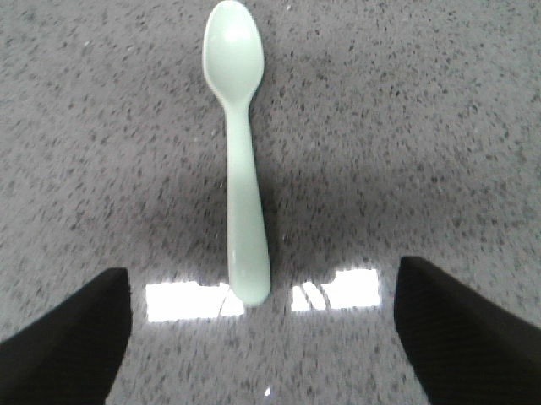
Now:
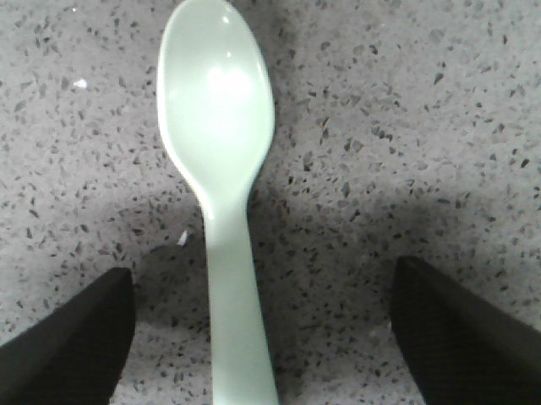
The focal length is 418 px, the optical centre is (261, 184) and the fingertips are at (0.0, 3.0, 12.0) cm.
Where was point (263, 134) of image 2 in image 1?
[258, 67]
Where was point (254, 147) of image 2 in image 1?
[253, 74]
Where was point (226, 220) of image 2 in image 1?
[237, 115]
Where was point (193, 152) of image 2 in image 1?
[220, 77]
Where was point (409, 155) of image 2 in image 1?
[336, 89]
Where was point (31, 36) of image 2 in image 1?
[134, 21]
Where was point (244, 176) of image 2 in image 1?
[248, 91]
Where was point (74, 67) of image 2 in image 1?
[157, 38]
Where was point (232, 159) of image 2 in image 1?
[241, 82]
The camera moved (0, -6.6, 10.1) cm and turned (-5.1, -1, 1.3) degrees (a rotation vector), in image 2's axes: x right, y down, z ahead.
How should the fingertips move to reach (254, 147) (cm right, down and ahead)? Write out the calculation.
Same point in image 1: (253, 74)
Lens distortion: small
With the camera's turn undone = (253, 74) rotated by (5.1, 1, -1.3) degrees = (257, 33)
Shift in y = 33 - 147 = -114 px
Pixels from centre = 33 - 184 = -151 px
Depth = (focal length · move down - pixels from centre · move ahead) / shift = (418 · (-6.6) - (-151) · 10.1) / (-114) = (-2758.8 - (-1525.1)) / (-114) = -1233.7 / (-114) = 10.8 cm
Right of the camera = (x - centre x) · depth / focal length = (254 - 261) · 10.8 / 418 = -0.2 cm
Down from the camera = (y - centre y) · depth / focal length = (147 - 184) · 10.8 / 418 = -1.0 cm
Offset = (right, down, depth) - fingertips = (-0.2, -1.0, 10.8) - (0.0, 3.0, 12.0) = (-0.2, -4.0, -1.2) cm
Is that point where the fingertips would close? no
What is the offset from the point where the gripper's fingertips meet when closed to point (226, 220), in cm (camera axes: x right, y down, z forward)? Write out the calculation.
Same point in image 1: (237, 115)
Lens distortion: small
With the camera's turn undone = (237, 115) rotated by (5.1, 1, -1.3) degrees = (242, 77)
Shift in y = 77 - 220 = -143 px
Pixels from centre = 77 - 184 = -107 px
Depth = (focal length · move down - pixels from centre · move ahead) / shift = (418 · (-6.6) - (-107) · 10.1) / (-143) = (-2758.8 - (-1080.7)) / (-143) = -1678.1 / (-143) = 11.7 cm
Right of the camera = (x - centre x) · depth / focal length = (226 - 261) · 11.7 / 418 = -1.0 cm
Down from the camera = (y - centre y) · depth / focal length = (220 - 184) · 11.7 / 418 = 1.0 cm
Offset = (right, down, depth) - fingertips = (-1.0, 1.0, 11.7) - (0.0, 3.0, 12.0) = (-1.0, -2.0, -0.3) cm
Is that point where the fingertips would close? no
